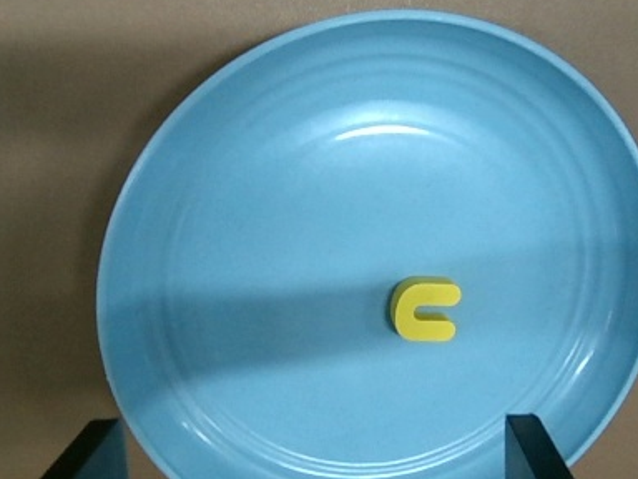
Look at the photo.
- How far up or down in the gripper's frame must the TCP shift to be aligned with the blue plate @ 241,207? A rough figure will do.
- Go 0.05 m up.
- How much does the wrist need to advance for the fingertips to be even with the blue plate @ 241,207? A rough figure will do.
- 0.06 m in the pointing direction.
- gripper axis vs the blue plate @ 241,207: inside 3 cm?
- No.
